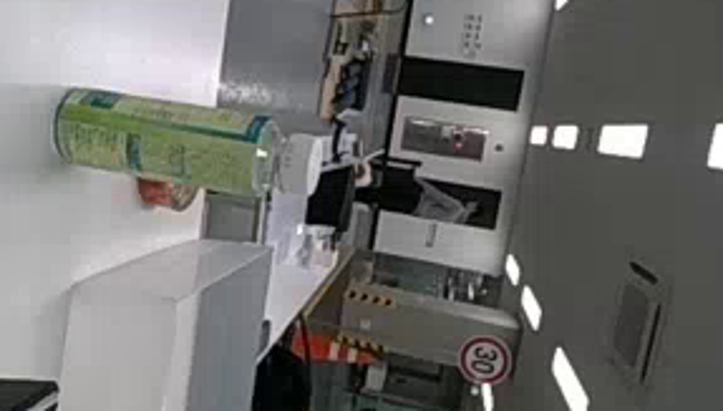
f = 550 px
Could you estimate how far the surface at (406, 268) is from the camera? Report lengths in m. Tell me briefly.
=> Its depth is about 9.4 meters.
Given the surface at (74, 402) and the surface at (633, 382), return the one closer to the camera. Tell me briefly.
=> I'd say the surface at (74, 402).
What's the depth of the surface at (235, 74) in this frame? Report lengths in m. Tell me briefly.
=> I'd estimate 2.9 meters.
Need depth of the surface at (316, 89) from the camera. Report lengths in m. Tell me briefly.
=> Looks like 4.7 meters.
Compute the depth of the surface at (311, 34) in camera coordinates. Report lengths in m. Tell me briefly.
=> Estimated at 4.1 meters.
